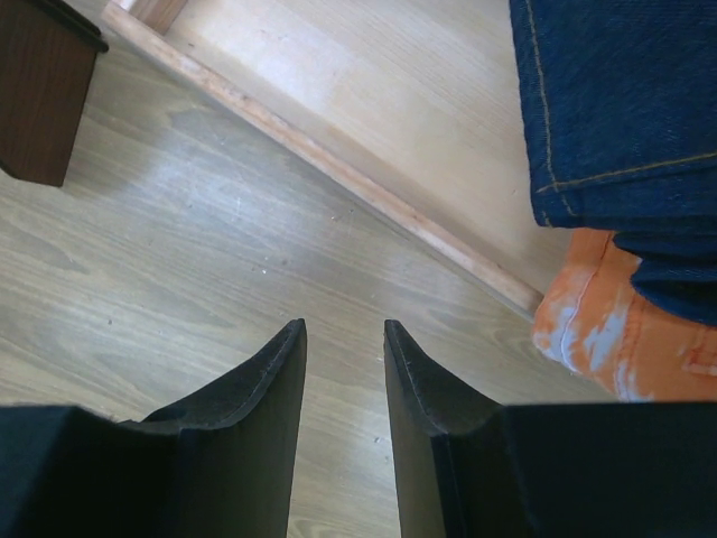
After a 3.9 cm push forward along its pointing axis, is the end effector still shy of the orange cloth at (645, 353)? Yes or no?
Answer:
No
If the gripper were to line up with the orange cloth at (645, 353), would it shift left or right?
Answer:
right
